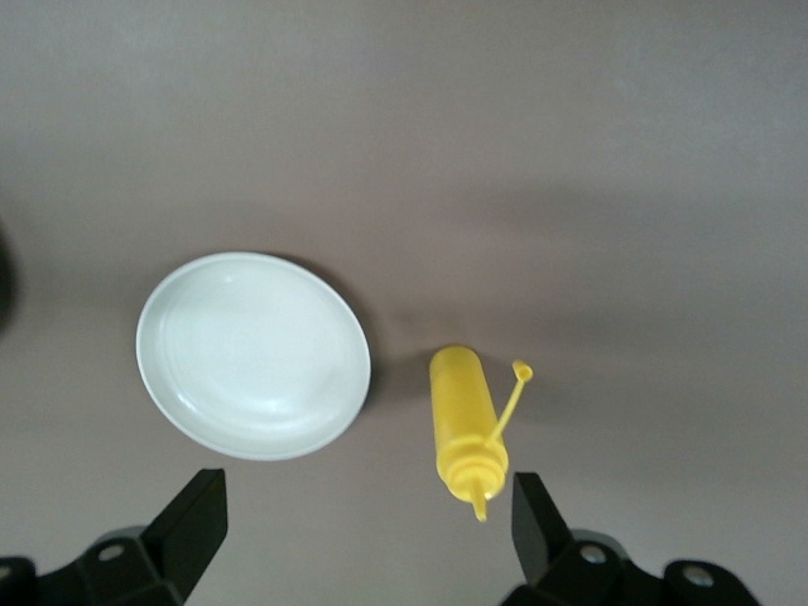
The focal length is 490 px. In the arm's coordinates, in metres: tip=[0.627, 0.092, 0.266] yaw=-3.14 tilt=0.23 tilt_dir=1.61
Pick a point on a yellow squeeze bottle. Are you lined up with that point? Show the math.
Yellow squeeze bottle: at (472, 455)
Where the gripper would land: (388, 267)
Gap right in the image ≈ 0.055 m
Gap up in the image ≈ -0.086 m
Image right, in the arm's axes = (cos(yaw), sin(yaw)) = (cos(-3.14), sin(-3.14)) = (-1.000, -0.002)
Image up, in the arm's axes = (-sin(yaw), cos(yaw)) = (0.002, -1.000)
Move = gap right · image right + gap up · image up = 0.055 · (-1.000, -0.002) + (-0.086) · (0.002, -1.000) = (-0.055, 0.086) m
Target = tip + move = (0.627, 0.092) + (-0.055, 0.086) = (0.572, 0.178) m
Length of the move = √((-0.055)² + 0.086²) = 0.102 m
Lined up (within 0.02 m)? 0.102 ≥ 0.02, so no
